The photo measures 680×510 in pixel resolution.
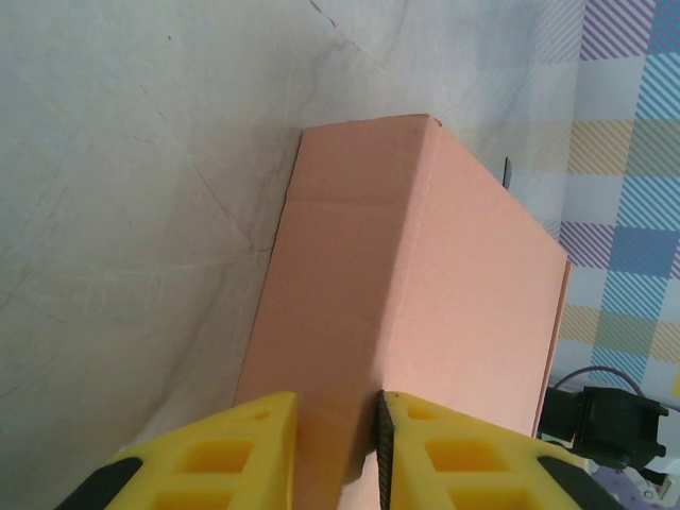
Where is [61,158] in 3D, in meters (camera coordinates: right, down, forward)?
(-0.046, -0.016, 0.069)

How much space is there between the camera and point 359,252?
0.307 ft

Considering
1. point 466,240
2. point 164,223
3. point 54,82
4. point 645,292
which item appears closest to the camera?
point 54,82

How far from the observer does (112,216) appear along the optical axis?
0.254 ft

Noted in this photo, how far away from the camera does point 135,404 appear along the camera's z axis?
88 millimetres

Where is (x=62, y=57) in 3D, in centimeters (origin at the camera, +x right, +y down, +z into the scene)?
(-4.4, -3.2, 6.7)

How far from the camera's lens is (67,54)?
67mm

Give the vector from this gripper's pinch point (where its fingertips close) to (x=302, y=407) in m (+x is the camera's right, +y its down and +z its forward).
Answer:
(-0.008, -0.001, 0.002)

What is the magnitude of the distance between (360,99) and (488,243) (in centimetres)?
6.3

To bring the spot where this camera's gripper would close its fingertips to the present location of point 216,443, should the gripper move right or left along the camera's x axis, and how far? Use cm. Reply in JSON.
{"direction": "left", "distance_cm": 2.0}

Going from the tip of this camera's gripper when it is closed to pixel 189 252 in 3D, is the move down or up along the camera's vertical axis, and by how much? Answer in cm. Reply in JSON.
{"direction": "up", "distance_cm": 3.6}

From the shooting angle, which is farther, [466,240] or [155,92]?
[466,240]

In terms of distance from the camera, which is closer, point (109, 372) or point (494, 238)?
point (109, 372)

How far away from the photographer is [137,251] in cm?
8.3

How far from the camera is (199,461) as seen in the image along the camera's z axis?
0.070 meters

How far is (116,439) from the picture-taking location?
8.5cm

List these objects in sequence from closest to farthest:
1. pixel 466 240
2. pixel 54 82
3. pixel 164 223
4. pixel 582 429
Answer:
pixel 54 82, pixel 164 223, pixel 466 240, pixel 582 429

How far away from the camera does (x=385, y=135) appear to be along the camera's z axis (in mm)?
95

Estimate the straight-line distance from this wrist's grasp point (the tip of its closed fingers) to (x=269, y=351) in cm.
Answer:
2.4

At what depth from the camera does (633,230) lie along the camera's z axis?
686 millimetres

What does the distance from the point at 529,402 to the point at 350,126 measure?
0.541 feet

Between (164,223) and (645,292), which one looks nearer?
(164,223)

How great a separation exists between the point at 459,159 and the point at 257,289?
0.203 feet

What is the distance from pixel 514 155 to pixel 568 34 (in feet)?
0.790

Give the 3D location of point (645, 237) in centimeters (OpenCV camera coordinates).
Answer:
(51.4, -3.1, 68.1)

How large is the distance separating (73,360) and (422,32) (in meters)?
0.167
